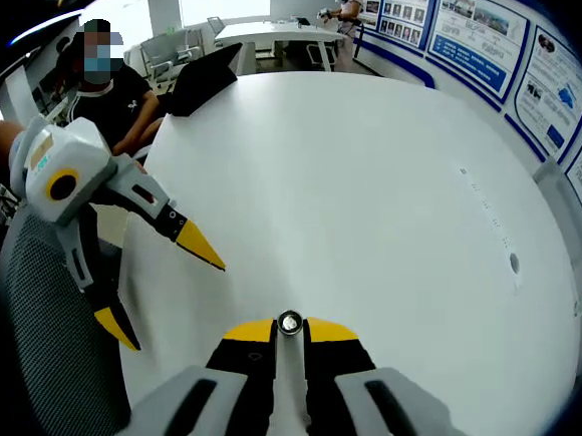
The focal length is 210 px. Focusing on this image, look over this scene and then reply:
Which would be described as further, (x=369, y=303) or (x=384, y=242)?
(x=384, y=242)

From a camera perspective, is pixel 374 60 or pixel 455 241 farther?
pixel 374 60

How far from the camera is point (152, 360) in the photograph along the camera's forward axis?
0.476 ft

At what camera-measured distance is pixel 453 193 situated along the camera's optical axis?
282 mm

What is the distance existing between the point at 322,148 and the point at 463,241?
260 mm

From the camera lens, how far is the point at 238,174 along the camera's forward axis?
0.281 metres

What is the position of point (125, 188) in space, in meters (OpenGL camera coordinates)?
(-0.128, 0.023, -0.127)

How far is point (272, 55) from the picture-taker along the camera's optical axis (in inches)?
112.45

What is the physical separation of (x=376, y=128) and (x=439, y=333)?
1.188 ft

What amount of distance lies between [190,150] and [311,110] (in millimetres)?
245

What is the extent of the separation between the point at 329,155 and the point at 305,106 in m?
0.164

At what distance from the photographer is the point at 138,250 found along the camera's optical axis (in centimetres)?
21.3

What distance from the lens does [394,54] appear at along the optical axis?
203.4 centimetres

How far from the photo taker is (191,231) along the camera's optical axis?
142 millimetres

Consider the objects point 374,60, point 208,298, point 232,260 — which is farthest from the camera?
point 374,60

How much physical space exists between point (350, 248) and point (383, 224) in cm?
5.8

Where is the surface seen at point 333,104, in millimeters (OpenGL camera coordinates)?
(93, 247, -408)

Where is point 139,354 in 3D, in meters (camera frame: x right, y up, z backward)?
(-0.160, -0.144, -0.146)

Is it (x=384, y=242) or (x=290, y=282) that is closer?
(x=290, y=282)

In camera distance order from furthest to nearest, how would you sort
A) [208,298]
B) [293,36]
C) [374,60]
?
1. [374,60]
2. [293,36]
3. [208,298]

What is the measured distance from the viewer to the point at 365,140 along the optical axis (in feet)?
1.106

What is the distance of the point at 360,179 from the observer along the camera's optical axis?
0.929ft

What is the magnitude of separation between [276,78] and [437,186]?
484 millimetres
